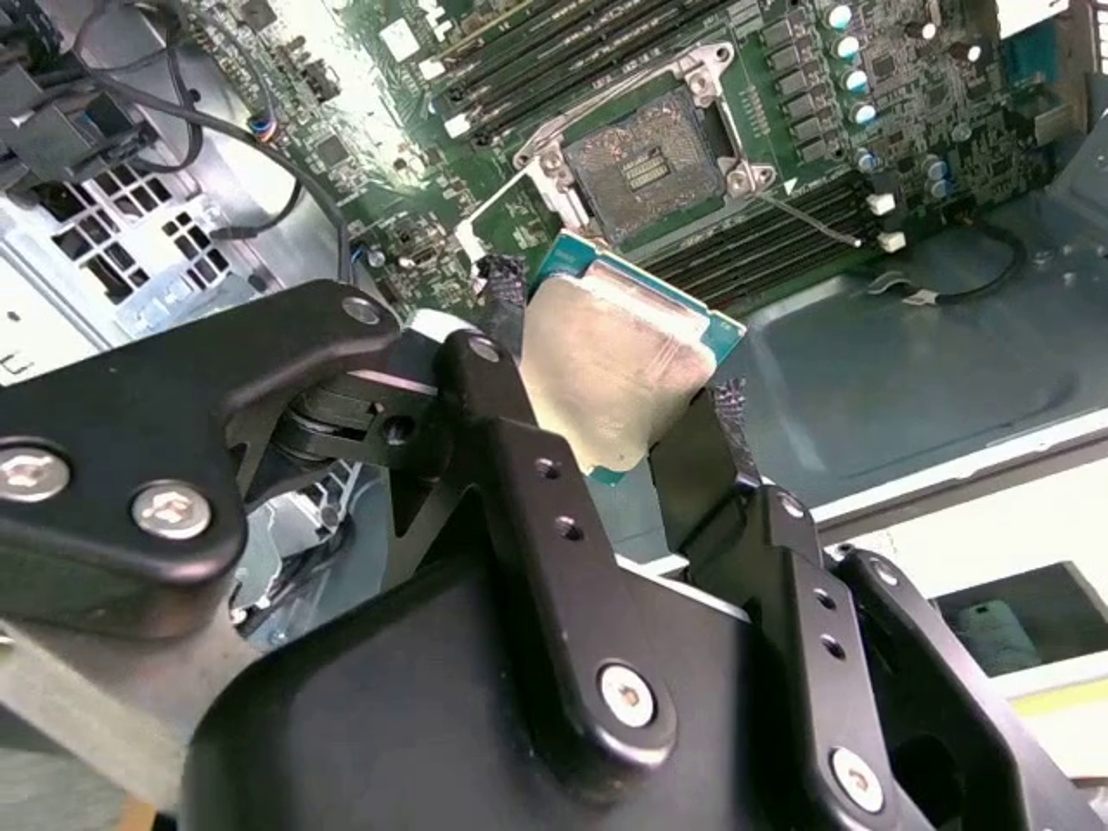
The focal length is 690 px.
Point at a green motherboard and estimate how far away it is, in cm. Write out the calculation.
Pixel: (752, 148)
Endpoints: (295, 159), (1050, 159)
Apparent size = 1050 - 295 = 755 px
Real size ≈ 33.6 cm
Depth = focal length * real size / apparent size = 690 * 33.6 / 755 = 30.7 cm
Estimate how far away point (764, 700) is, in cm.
8.0
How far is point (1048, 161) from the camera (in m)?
0.300
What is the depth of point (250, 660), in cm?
6.4
